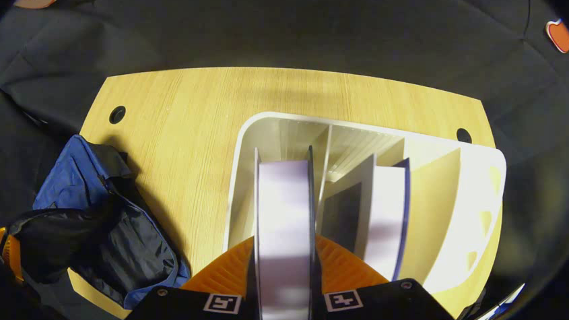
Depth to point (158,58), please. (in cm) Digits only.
36
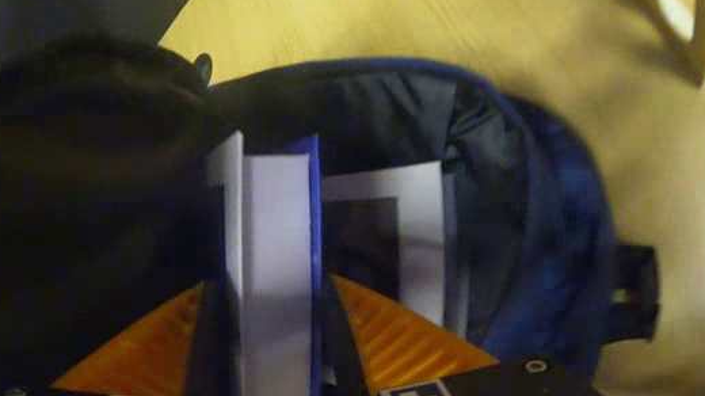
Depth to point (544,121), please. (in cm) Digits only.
21
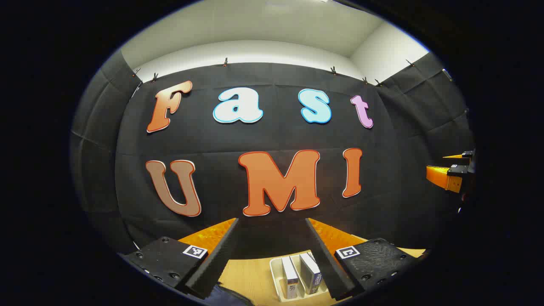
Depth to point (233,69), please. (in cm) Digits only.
63
